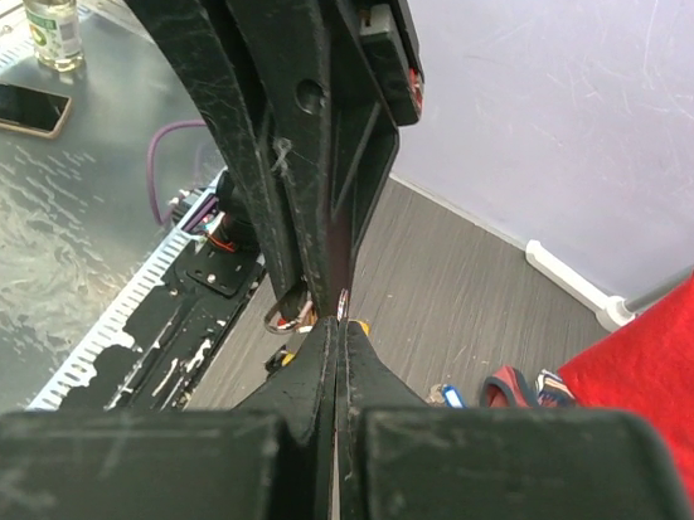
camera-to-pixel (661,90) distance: 65.2 centimetres
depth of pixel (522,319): 77.4 centimetres
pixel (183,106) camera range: 78.1 centimetres
